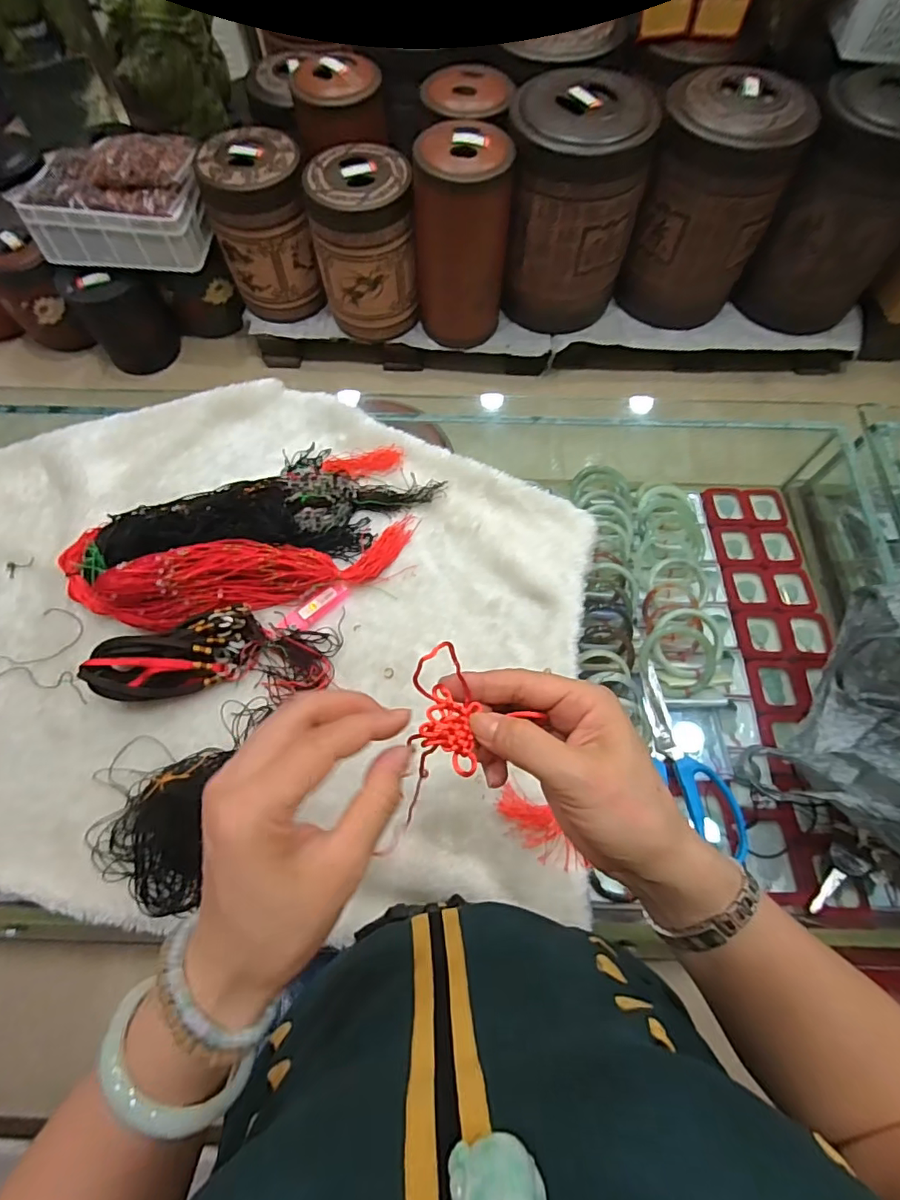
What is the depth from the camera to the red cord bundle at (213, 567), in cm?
52.8
